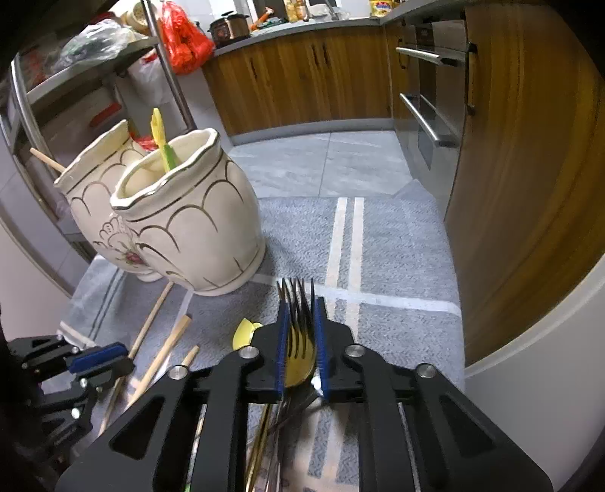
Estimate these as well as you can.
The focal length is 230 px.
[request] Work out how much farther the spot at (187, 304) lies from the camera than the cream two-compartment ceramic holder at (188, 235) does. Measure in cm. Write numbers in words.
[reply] five centimetres
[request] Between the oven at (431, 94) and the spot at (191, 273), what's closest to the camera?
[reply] the spot at (191, 273)
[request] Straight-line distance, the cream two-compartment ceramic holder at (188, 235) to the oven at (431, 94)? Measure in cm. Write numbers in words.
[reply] seventy-three centimetres
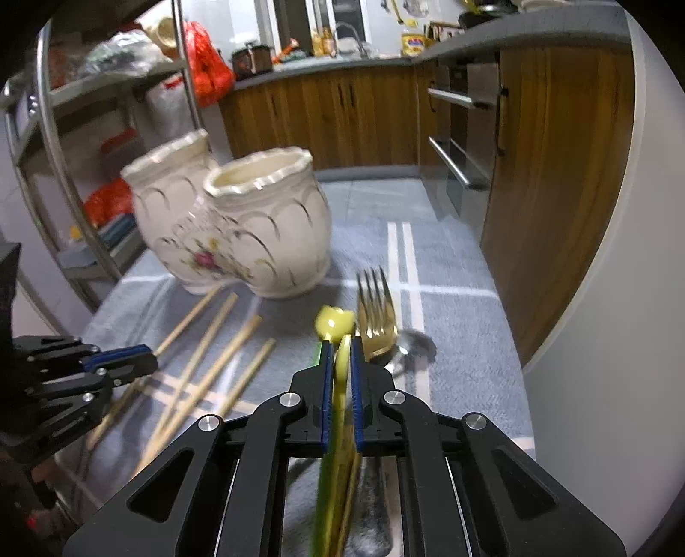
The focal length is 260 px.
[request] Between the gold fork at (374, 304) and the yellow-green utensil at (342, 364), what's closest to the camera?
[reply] the yellow-green utensil
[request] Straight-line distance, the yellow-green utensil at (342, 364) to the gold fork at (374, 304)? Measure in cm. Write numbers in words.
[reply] six centimetres
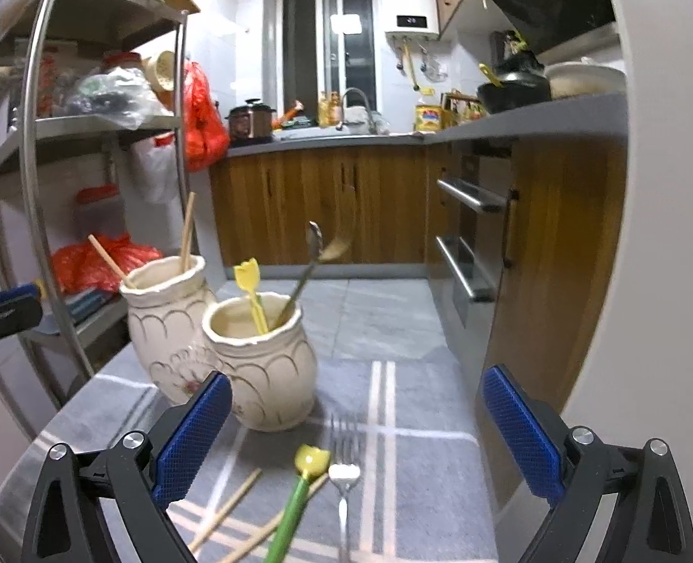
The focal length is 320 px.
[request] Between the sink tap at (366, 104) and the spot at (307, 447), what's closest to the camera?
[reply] the spot at (307, 447)
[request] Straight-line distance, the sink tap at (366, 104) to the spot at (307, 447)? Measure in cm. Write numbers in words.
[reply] two hundred eight centimetres
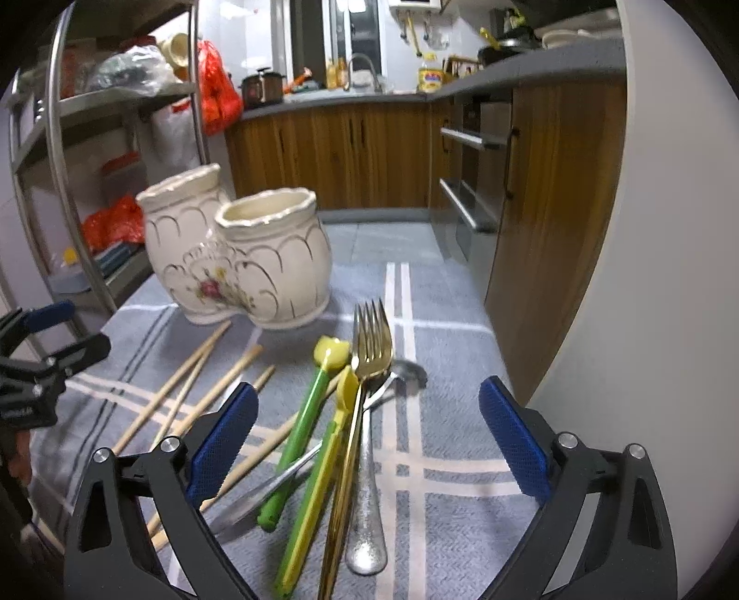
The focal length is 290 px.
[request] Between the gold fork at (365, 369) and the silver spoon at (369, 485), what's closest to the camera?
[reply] the silver spoon
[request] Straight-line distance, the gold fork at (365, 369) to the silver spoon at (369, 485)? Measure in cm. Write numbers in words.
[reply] seven centimetres
